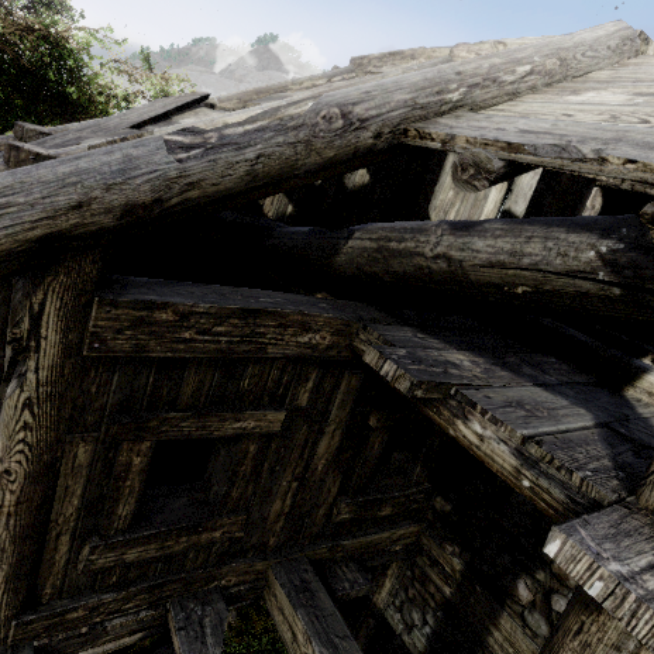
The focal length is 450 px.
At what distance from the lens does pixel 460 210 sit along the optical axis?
34.9 feet

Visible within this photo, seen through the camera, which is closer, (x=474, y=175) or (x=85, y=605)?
(x=474, y=175)

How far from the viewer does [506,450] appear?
109 inches

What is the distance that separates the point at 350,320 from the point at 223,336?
111 cm

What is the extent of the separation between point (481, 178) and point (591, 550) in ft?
6.21

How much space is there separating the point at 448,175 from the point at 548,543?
30.3 ft

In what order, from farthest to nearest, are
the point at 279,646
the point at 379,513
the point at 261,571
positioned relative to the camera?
the point at 279,646
the point at 379,513
the point at 261,571

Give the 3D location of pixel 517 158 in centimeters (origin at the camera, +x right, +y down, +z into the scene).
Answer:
(102, -92, 246)

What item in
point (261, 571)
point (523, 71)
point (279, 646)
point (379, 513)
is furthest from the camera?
point (279, 646)

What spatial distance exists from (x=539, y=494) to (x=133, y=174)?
111 inches

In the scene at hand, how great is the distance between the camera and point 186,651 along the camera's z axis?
3.83 m

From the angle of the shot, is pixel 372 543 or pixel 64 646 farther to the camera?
pixel 372 543

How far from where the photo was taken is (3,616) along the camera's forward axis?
3278mm

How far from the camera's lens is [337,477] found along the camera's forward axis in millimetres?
4650

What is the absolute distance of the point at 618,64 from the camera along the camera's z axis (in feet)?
13.5

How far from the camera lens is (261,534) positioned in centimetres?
446

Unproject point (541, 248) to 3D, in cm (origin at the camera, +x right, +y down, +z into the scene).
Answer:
(118, -44, 256)

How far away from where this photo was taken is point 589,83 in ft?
11.9

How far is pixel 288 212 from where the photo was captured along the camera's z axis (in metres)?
8.26

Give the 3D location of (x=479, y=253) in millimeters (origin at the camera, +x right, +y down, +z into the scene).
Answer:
(944, -471, 2854)

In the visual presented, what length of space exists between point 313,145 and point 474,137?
3.17 ft

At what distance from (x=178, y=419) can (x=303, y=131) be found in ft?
7.22
